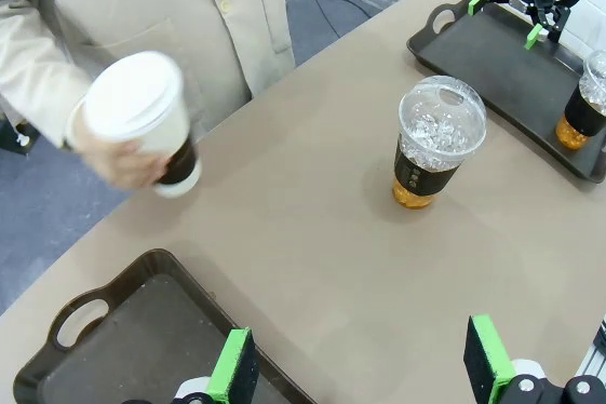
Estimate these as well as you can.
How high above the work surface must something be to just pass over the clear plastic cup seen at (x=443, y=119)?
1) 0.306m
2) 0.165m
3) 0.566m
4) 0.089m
2)
